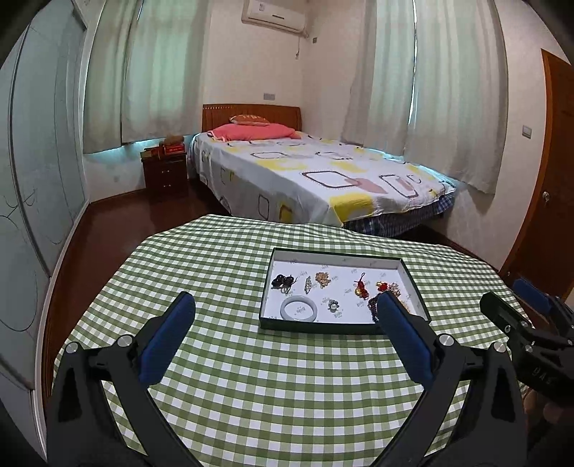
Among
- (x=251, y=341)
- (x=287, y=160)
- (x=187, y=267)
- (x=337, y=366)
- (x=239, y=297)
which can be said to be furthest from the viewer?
(x=287, y=160)

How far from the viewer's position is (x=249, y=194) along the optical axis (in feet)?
3.717

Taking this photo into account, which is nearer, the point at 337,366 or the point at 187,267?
the point at 337,366

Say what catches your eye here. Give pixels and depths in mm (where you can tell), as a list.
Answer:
- shallow dark-rimmed tray (323, 326): 337 mm
- pale jade bangle (299, 308)
- table (251, 377): 273 mm

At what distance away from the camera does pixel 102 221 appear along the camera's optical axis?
5.100ft

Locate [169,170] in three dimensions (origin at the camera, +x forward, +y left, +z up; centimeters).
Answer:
(185.1, 112.2, 58.6)

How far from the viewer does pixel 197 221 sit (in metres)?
0.702

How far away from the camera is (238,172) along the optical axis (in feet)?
3.967

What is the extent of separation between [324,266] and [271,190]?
0.527 metres

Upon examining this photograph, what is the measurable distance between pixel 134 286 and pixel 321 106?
273.6 centimetres

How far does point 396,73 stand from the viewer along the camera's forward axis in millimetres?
1410

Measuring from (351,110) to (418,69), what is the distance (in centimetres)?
88.3

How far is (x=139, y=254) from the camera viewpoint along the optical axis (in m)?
0.486

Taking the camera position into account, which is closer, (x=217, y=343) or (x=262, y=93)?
(x=217, y=343)

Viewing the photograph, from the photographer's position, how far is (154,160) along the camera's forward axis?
1710 mm

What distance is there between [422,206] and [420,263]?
28.96 inches

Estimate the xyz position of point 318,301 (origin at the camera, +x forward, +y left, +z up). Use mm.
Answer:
(418, -63, -137)

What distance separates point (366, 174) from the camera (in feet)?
3.722
